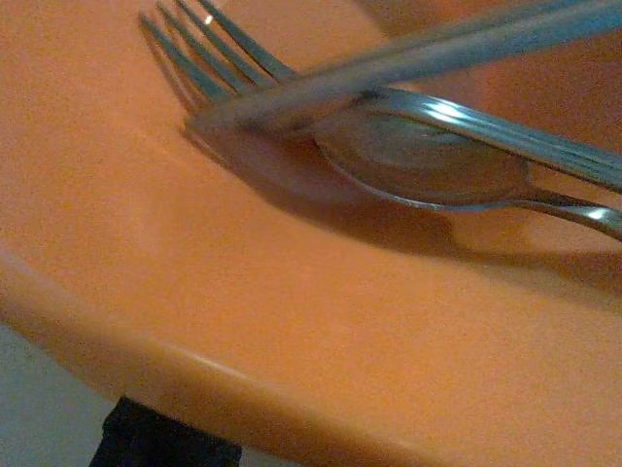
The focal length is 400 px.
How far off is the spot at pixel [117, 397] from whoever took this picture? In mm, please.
About 68 millimeters
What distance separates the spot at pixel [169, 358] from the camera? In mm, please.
About 60 millimeters
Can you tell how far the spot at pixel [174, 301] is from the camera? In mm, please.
About 70 millimeters
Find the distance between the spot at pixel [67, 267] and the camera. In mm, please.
About 68 millimeters
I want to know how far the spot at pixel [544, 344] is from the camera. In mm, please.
About 72 millimeters
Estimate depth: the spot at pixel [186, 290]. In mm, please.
About 72 millimeters
